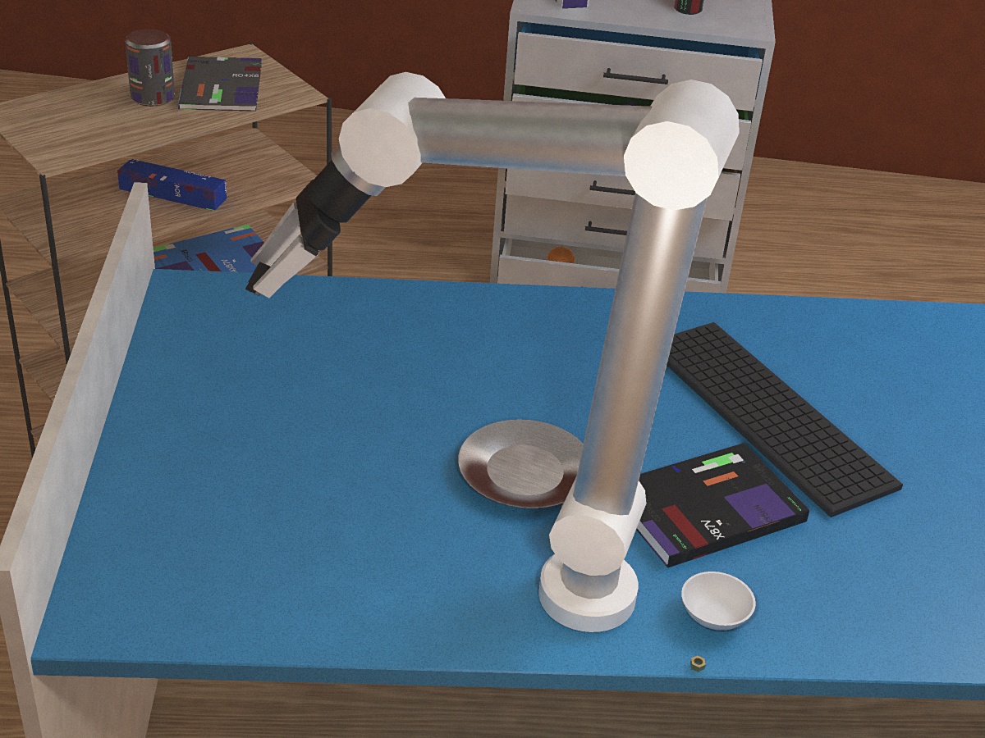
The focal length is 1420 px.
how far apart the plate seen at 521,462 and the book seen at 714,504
Approx. 27 cm.
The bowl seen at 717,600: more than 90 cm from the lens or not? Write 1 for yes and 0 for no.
1
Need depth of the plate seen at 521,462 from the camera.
Approx. 197 cm.
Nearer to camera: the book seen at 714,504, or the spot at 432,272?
The book seen at 714,504.
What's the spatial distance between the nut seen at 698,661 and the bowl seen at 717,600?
Approx. 11 cm.
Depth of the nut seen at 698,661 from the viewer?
Approx. 169 cm.
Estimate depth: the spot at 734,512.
Approx. 189 cm.
